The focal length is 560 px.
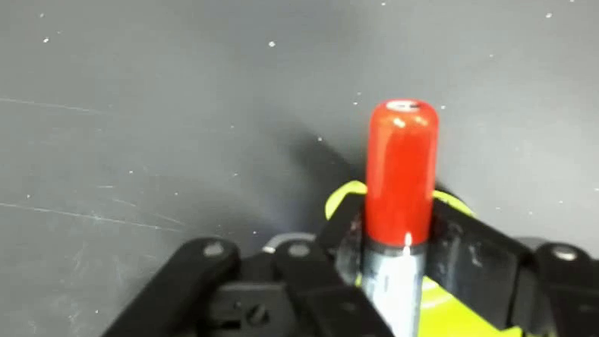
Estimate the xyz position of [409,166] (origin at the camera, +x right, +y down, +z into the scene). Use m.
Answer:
(0.028, 0.000, 0.142)

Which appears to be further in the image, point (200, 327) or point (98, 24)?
point (98, 24)

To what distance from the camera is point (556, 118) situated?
0.314 metres

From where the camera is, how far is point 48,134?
0.320m

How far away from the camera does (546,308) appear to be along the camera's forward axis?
10.0 centimetres

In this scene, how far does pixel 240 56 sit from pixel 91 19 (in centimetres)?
8.1

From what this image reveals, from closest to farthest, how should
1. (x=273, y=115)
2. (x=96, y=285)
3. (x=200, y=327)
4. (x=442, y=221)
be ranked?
(x=200, y=327) → (x=442, y=221) → (x=273, y=115) → (x=96, y=285)

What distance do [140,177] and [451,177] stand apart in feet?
0.603

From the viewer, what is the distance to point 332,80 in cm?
30.6

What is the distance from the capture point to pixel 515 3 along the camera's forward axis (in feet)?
0.952

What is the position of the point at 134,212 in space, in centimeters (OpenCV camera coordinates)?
(-10.1, 2.7, 33.9)

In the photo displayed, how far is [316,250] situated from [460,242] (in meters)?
0.035

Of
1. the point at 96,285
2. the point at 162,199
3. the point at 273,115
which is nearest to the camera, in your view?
the point at 273,115

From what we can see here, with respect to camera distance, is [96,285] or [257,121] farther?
[96,285]

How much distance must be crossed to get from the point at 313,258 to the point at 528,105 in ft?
0.766

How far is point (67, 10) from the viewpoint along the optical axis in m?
0.294

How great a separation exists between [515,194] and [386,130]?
0.722 feet

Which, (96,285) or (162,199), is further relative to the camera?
(96,285)

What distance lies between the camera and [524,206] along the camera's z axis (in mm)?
335

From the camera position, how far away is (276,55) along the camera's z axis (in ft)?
0.990

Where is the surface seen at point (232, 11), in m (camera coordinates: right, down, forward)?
(-0.035, -0.083, 0.293)

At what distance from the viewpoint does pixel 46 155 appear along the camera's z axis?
325 millimetres

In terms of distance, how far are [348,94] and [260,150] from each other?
0.196ft
